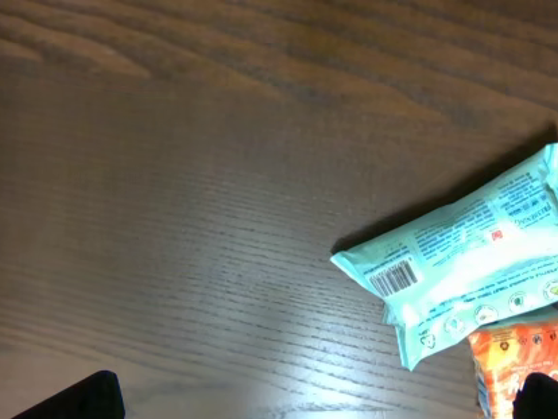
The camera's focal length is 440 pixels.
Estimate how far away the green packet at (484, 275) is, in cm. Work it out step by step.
True span ≈ 6.8 cm
Opposite edges: (449, 205), (506, 317)
Apparent span = √((506 − 449)² + (317 − 205)²) = 126 px
Depth = focal length × true span / apparent span = 440 × 6.8 / 126 = 23.7 cm
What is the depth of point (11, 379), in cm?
29.3
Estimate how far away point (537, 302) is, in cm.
23.1
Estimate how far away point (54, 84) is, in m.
0.239
